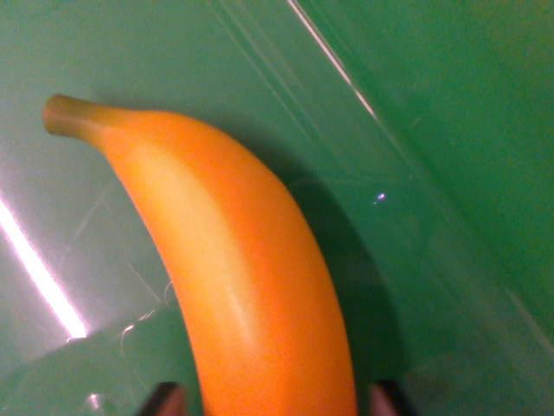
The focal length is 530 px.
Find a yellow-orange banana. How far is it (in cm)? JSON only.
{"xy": [234, 259], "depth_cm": 11.3}
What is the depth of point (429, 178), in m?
0.147
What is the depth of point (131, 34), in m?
0.150
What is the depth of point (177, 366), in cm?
15.3
